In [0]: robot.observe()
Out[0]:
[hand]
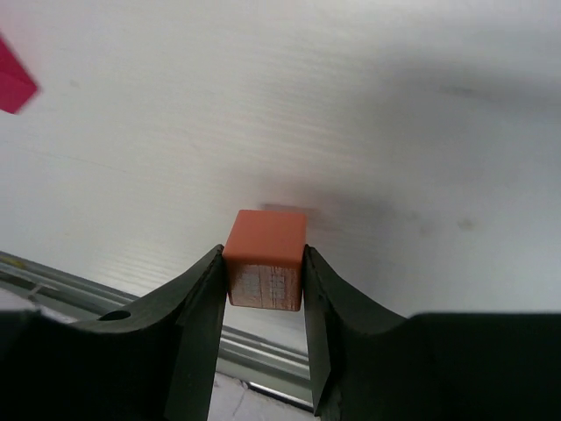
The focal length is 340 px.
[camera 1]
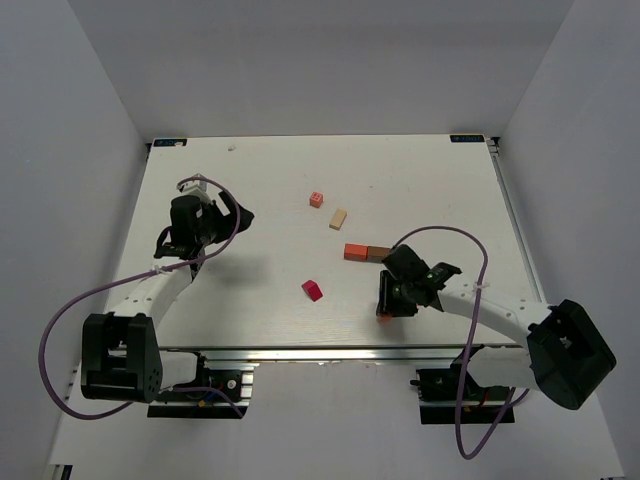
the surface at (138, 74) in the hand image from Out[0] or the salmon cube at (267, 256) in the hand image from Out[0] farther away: The surface at (138, 74) in the hand image from Out[0]
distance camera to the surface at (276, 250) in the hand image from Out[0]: 0.126 meters
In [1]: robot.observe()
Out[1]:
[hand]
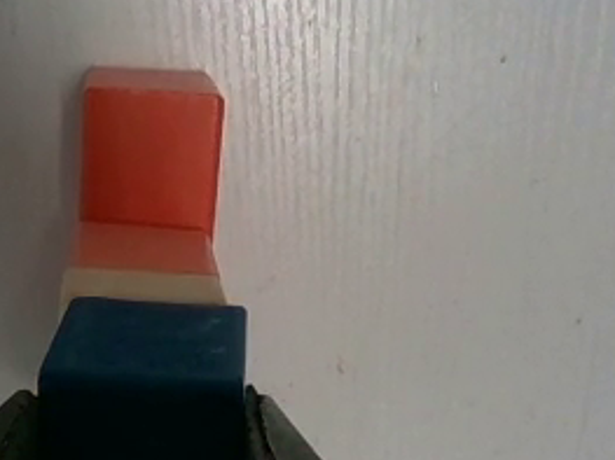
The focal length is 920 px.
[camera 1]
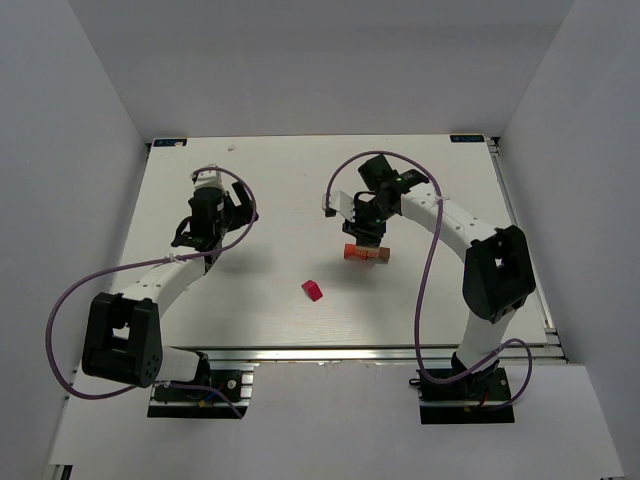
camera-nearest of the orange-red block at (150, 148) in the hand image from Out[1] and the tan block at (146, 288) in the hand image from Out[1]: The tan block
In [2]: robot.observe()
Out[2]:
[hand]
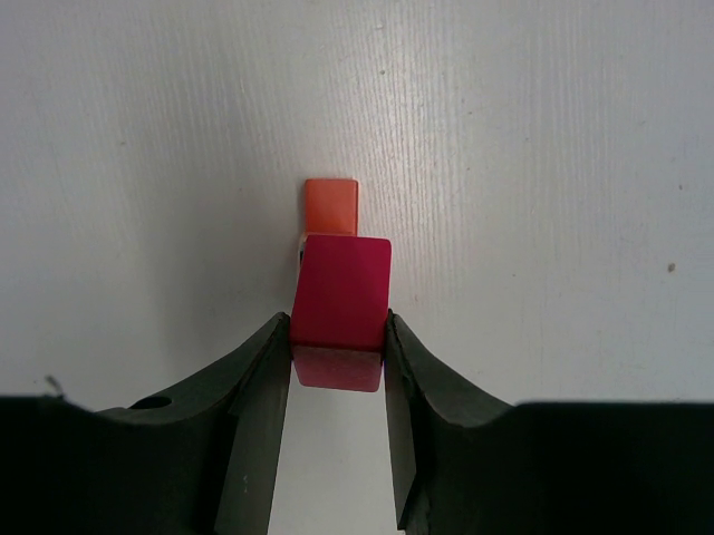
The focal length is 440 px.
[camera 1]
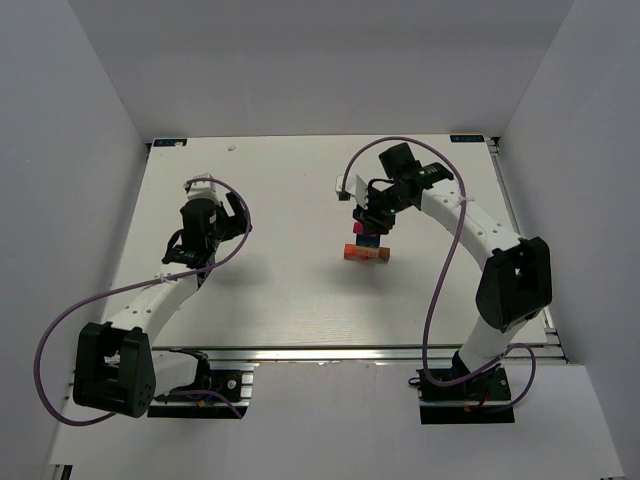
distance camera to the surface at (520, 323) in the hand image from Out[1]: 0.262 meters
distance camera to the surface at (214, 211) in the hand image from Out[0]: 0.175 meters
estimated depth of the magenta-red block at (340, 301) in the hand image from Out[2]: 0.139 meters
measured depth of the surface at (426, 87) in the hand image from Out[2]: 0.262 meters
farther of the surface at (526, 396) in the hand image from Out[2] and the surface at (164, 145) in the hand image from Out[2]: The surface at (526, 396) in the hand image from Out[2]
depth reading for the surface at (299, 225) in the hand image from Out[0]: 0.139 meters
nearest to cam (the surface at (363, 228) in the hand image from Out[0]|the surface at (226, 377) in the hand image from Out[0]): The surface at (363, 228) in the hand image from Out[0]
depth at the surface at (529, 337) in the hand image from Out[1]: 0.264 meters
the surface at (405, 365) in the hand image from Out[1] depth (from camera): 0.259 meters
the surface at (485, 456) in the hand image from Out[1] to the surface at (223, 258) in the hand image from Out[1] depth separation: 0.036 meters
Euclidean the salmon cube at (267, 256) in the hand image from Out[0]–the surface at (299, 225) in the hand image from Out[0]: 0.022 meters
